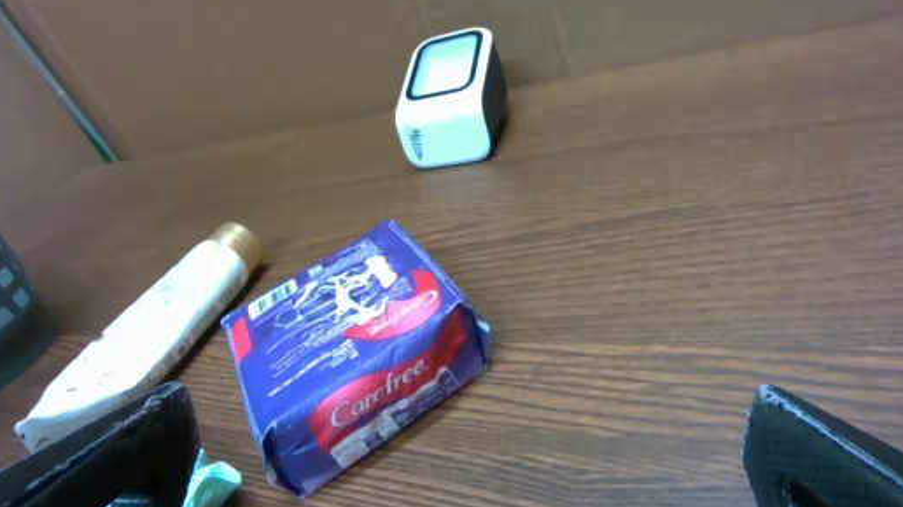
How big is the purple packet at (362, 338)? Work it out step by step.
True size ≈ 12.2 cm
Edges: (249, 418), (448, 279)
Apparent size = sqrt((448 - 249)^2 + (418 - 279)^2) = 243 px
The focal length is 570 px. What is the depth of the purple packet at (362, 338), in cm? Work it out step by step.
Depth = focal length * true size / apparent size = 570 * 12.2 / 243 = 28.6 cm
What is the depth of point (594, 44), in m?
0.61
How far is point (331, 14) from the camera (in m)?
0.69
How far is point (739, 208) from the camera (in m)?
0.37
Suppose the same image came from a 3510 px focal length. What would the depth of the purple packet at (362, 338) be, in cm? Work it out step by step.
Depth = focal length * true size / apparent size = 3510 * 12.2 / 243 = 176.2 cm
